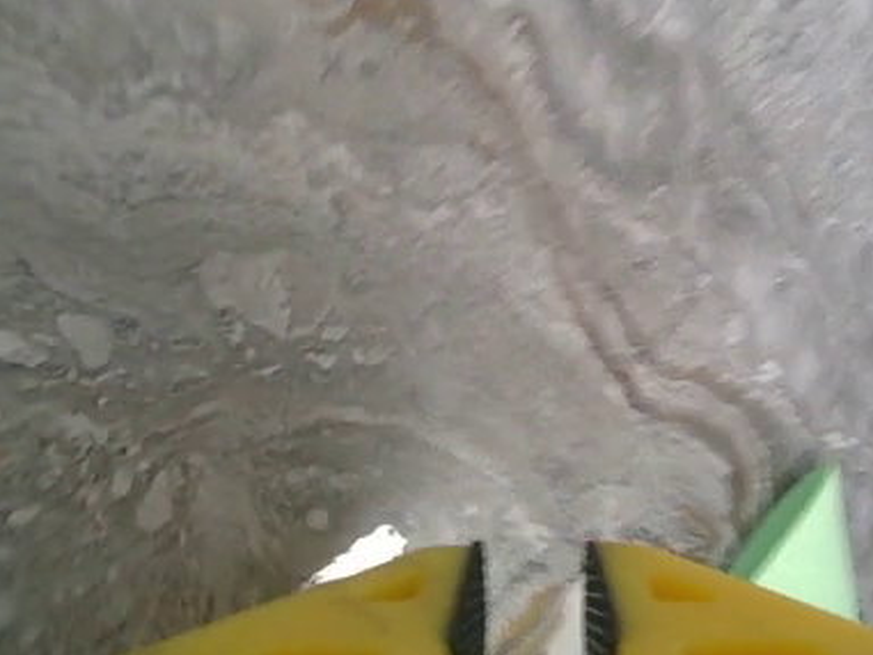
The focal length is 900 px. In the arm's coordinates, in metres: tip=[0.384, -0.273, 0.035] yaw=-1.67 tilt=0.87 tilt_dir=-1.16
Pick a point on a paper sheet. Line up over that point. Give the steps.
Paper sheet: pixel (803, 525)
Going straight down, the gripper lands at: (425, 547)
Offset right in the image ≈ 0.083 m
Offset up in the image ≈ -0.018 m (as if seen from straight overhead; perspective puts the point's pixel above the landing spot)
Image right, in the arm's axes = (cos(yaw), sin(yaw)) = (cos(-1.67), sin(-1.67)) = (-0.099, -0.995)
Image up, in the arm's axes = (-sin(yaw), cos(yaw)) = (0.995, -0.099)
Move = offset right × image right + offset up × image up = 0.083 × (-0.099, -0.995) + (-0.018) × (0.995, -0.099) = (-0.026, -0.081) m
New position = tip + move = (0.384, -0.273) + (-0.026, -0.081) = (0.358, -0.354) m
Distance to move = √((-0.026)² + (-0.081)²) = 0.085 m
Lined up before moving (within 0.02 m)? 0.085 ≥ 0.02, so no
